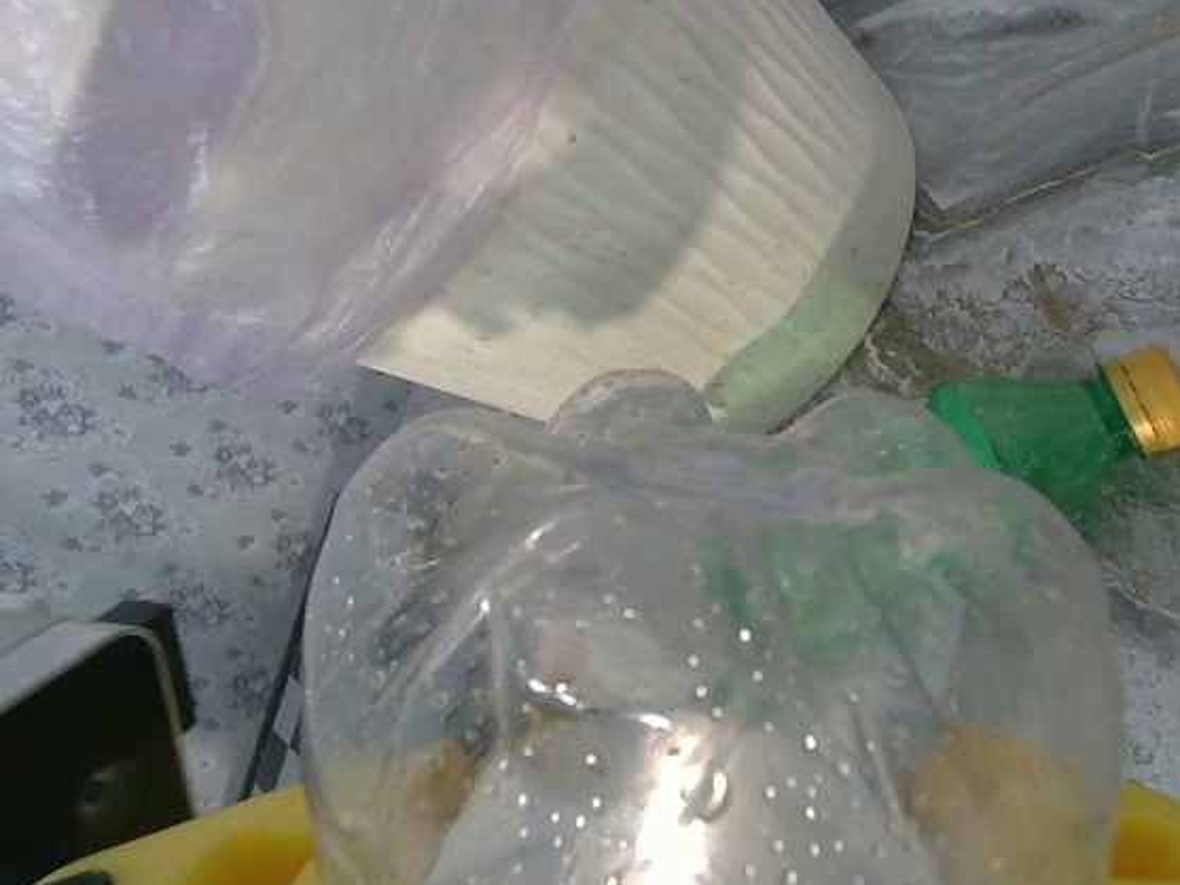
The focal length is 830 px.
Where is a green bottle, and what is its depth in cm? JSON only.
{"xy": [1049, 430], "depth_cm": 24.6}
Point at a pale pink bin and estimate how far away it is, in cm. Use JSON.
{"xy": [636, 193], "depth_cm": 26.4}
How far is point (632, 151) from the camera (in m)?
0.26
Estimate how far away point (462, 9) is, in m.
0.20
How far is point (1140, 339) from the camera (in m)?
0.27
